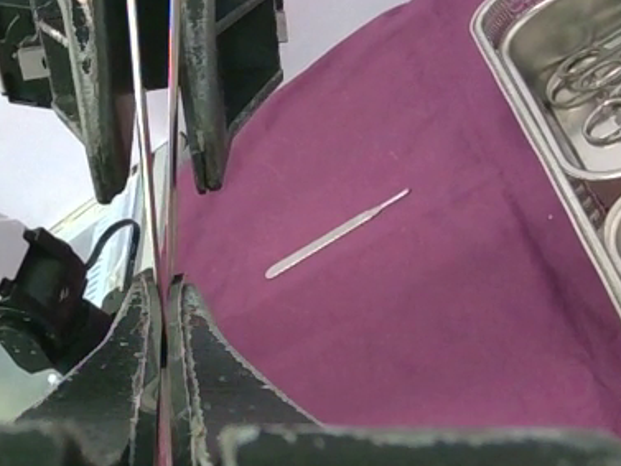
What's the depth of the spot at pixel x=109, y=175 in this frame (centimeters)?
It's roughly 13.8 cm from the lens.

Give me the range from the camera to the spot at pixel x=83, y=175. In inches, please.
Around 32.8 in.

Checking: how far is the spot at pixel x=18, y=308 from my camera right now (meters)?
0.481 m.

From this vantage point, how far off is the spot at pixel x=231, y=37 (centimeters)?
19.2 cm.

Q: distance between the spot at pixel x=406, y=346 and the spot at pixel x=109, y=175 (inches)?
Close to 12.4 in.

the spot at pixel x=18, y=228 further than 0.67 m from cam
Nope.

